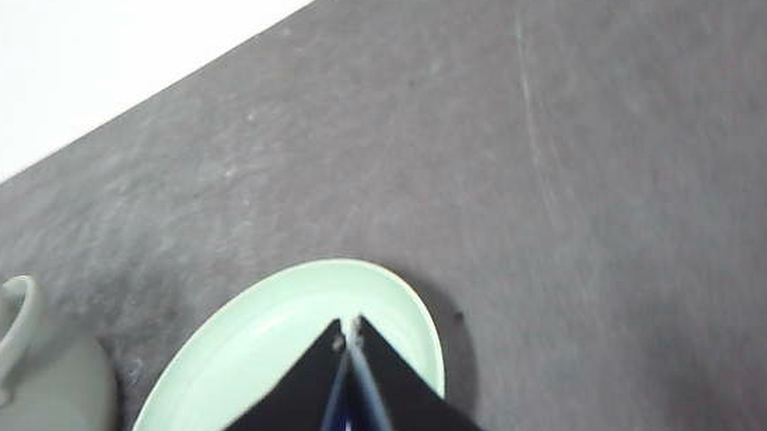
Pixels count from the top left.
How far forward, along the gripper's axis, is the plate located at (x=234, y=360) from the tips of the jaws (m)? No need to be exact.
0.22 metres

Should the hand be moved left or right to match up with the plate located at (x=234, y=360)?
left

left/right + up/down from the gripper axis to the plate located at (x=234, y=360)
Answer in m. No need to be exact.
0.07 metres left, 0.16 metres down

